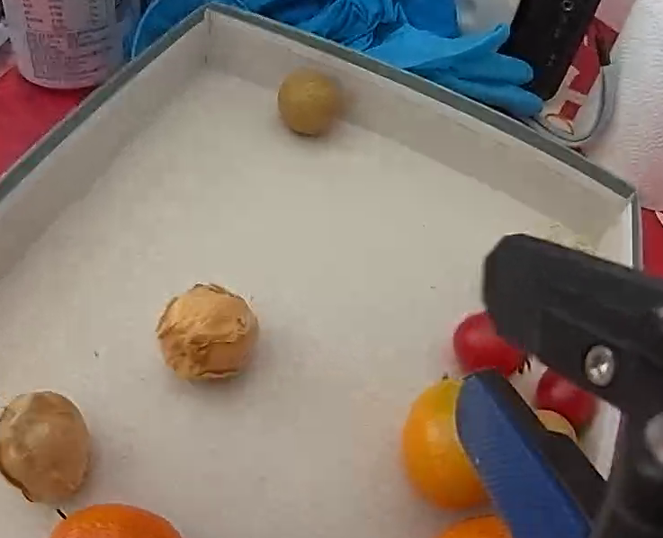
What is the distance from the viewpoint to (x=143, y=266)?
0.592ft

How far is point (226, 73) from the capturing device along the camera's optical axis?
24.3 centimetres

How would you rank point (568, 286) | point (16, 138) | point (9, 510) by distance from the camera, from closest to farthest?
point (568, 286)
point (9, 510)
point (16, 138)

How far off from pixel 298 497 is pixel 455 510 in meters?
0.049

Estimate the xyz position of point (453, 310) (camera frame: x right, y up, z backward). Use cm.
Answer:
(4.5, -1.6, -19.8)

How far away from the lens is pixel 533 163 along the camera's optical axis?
0.221m

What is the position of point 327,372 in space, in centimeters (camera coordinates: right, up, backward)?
(-0.1, -3.3, -17.4)

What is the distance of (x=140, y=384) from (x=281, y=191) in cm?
9.3

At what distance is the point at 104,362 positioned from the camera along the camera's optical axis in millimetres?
159

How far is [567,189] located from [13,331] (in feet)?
0.725

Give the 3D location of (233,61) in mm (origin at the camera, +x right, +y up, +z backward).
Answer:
(-43, 95, -238)

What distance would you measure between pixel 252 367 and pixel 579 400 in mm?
108

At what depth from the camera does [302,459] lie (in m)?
0.157

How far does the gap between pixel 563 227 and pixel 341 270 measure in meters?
0.110

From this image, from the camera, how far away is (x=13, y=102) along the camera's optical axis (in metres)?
0.214

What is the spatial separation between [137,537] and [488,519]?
0.295 ft

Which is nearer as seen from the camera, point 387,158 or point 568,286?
point 568,286

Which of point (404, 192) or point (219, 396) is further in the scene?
point (404, 192)

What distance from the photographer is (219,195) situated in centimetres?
20.4

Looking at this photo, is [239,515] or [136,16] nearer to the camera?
[239,515]

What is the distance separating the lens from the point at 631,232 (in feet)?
0.645

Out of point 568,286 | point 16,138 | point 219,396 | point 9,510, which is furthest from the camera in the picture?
point 16,138

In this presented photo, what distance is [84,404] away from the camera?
15.0 centimetres
